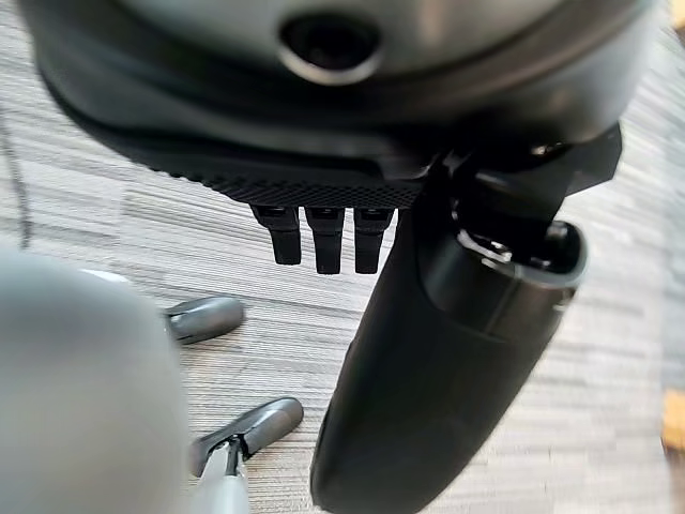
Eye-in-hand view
Report the depth value at the spot at pixel (358, 447). [m] Tell me briefly. Answer: Looks like 0.082 metres.
How far from the camera would you say the spot at pixel (115, 216) is? [m] Tell me briefly. Answer: It's 0.535 metres away.
What's the distance to the spot at pixel (262, 184) from the camera position? [m] Tell me briefly. Answer: 0.072 metres.
